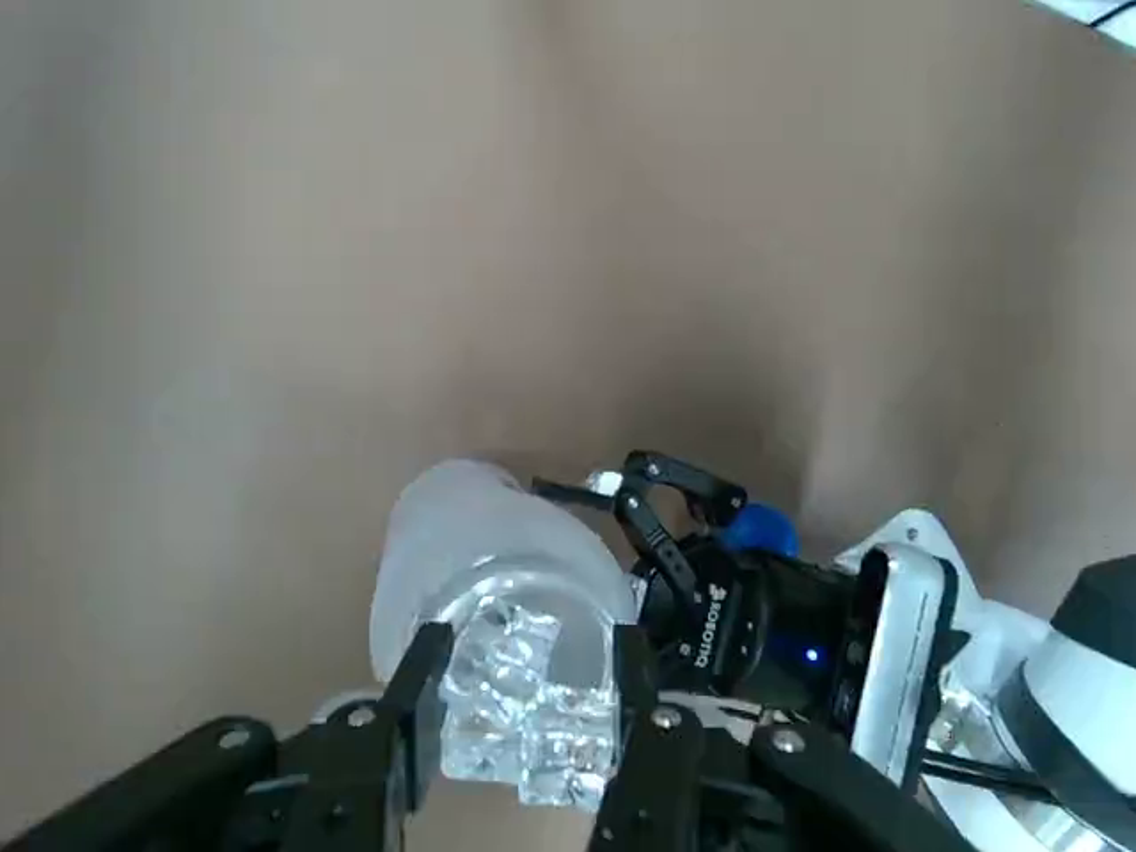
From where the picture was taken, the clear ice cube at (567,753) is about 15.1 centimeters away.
